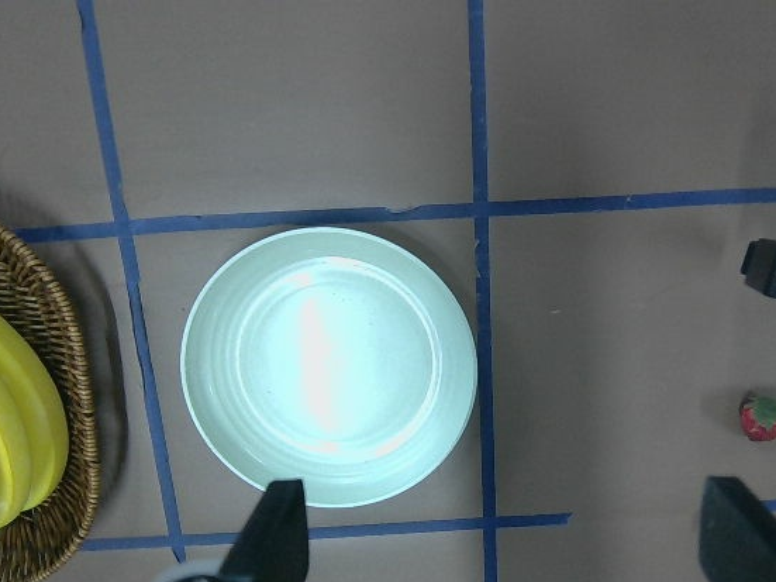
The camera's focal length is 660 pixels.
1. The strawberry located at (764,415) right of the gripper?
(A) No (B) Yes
(B) Yes
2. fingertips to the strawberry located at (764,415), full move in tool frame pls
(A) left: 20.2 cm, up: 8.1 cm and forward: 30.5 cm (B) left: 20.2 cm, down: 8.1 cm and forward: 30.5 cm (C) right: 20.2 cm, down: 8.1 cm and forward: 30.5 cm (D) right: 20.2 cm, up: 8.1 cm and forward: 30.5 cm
(C) right: 20.2 cm, down: 8.1 cm and forward: 30.5 cm
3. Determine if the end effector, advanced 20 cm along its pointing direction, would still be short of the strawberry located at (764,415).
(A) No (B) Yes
(B) Yes
